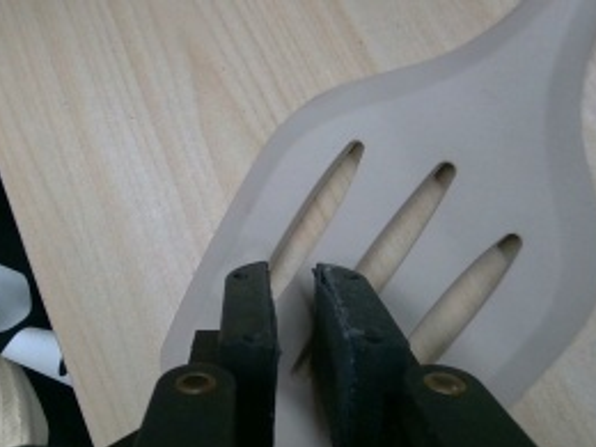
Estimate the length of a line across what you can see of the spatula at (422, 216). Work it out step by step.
Physical size ≈ 7.8 cm
Opposite edges: (308, 105), (560, 352)
Size in pixels = √((560 − 308)² + (352 − 105)²) = 353 px
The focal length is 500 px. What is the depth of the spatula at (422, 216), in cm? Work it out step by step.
Distance from the camera = focal length × physical size ÷ size in pixels = 500 × 7.8 ÷ 353 = 11.0 cm
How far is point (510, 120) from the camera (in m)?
0.11
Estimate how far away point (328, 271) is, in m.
0.10
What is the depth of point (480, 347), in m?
0.10
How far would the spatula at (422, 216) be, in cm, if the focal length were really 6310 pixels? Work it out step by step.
Distance from the camera = focal length × physical size ÷ size in pixels = 6310 × 7.8 ÷ 353 = 139.4 cm
